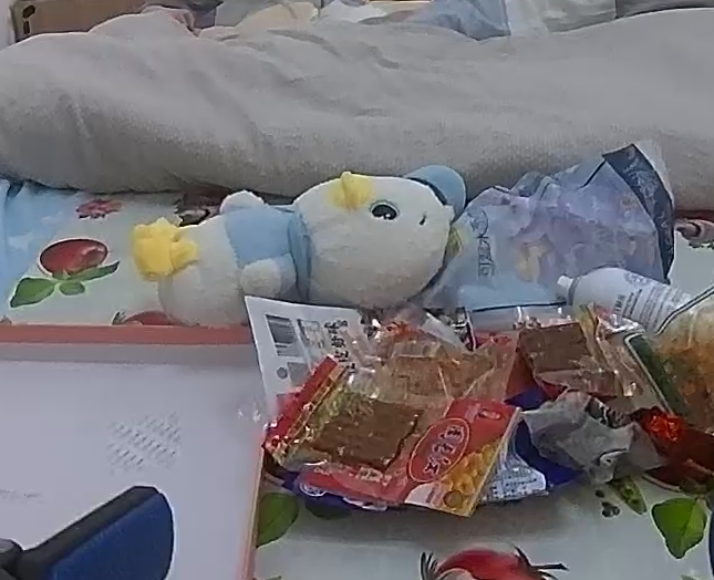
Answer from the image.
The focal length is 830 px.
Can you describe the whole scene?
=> A stuffed toy lies on a fruit-patterned surface in front of a rolled or bunched grey blanket. Nearby are a pile of packaged snacks, a plastic bag and a white bottle, with a pale box that has a pinkish edge on the left.
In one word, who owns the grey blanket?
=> Unknown
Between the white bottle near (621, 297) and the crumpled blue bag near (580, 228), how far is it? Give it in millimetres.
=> About 79 mm.
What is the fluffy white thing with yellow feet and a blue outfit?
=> It is a plush toy lying on its side.
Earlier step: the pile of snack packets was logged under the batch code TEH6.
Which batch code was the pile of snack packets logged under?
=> The snack packets were logged under batch code TEH6.
